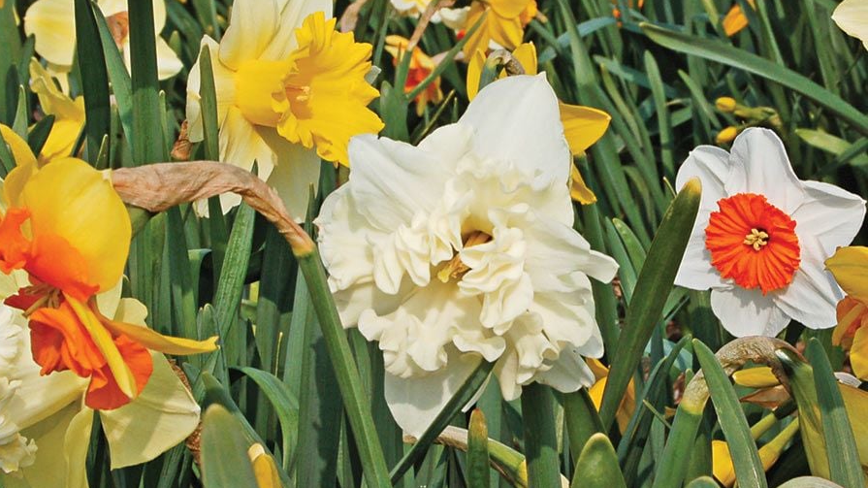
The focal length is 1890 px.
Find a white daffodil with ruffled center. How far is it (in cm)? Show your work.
Location: (467, 253)
Opposite edges: (418, 434), (485, 87)
Size in pixels = √((485 - 418)² + (434 - 87)²) = 353 px
True size ≈ 9.9 cm
Distance = focal length · true size / size in pixels = 1890 · 9.9 / 353 = 53.0 cm
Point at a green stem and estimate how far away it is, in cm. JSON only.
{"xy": [354, 397], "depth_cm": 52.6}
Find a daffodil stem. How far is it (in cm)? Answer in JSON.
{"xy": [144, 133], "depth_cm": 66.2}
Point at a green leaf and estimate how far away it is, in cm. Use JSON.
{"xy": [751, 485], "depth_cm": 57.7}
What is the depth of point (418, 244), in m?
0.52
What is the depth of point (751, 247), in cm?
69.7
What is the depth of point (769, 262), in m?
0.69
